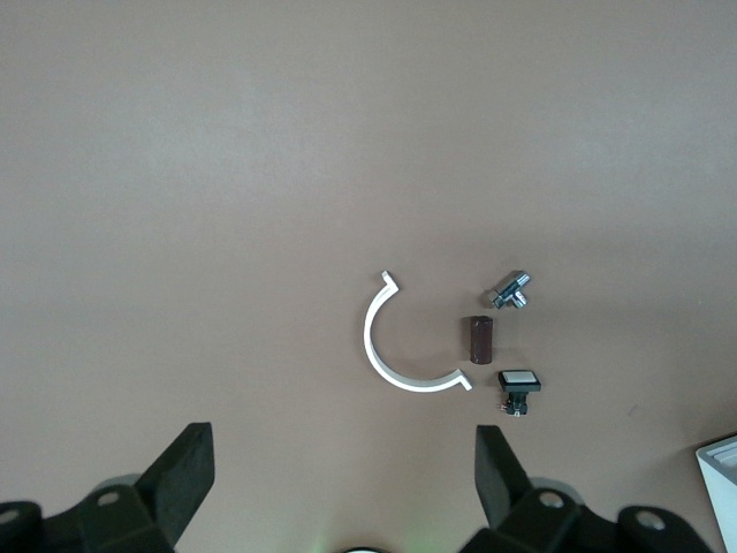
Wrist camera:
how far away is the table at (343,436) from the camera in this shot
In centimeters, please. 65.4 cm from the camera.
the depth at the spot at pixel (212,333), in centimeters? Close to 62.5 cm.
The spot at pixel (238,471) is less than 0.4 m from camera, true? no
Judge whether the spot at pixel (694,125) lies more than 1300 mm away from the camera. no
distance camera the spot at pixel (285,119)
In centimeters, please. It's 56.6 cm away.
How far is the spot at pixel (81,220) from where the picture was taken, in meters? It's about 0.596 m away.
